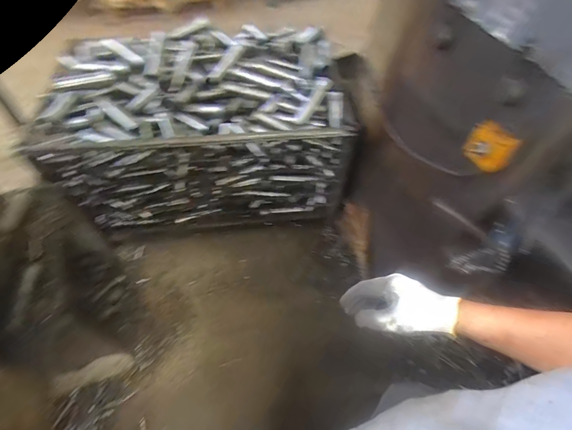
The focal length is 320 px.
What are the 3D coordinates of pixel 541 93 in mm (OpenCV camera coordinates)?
(460, -218, 577)

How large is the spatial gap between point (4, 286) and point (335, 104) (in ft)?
3.553

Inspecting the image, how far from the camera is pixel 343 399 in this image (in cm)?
125.2

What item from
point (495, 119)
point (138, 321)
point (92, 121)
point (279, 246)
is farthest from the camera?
point (279, 246)

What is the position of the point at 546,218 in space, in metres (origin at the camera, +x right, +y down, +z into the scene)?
(0.635, 0.008, 0.781)

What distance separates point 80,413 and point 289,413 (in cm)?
73.4

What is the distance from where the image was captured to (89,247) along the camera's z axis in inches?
50.19

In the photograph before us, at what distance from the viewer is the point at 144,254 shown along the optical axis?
1499 mm

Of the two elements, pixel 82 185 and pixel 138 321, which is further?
pixel 138 321

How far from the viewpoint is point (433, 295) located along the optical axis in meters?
0.439

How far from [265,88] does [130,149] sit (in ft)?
1.734

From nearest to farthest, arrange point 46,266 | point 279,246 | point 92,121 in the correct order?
point 46,266 → point 92,121 → point 279,246

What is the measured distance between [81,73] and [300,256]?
113.0 cm

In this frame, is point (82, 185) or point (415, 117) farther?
point (82, 185)

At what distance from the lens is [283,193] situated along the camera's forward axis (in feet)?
4.440

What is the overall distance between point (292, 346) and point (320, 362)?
0.128 metres

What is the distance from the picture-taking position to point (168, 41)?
3.825 ft

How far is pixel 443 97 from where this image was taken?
86.8 centimetres

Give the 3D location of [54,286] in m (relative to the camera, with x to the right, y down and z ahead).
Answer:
(-0.607, 0.186, 0.841)

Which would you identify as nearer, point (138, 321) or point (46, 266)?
point (46, 266)

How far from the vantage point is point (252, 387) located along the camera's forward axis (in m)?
1.261

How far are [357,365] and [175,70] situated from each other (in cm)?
134.9

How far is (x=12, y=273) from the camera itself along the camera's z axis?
82.6 cm
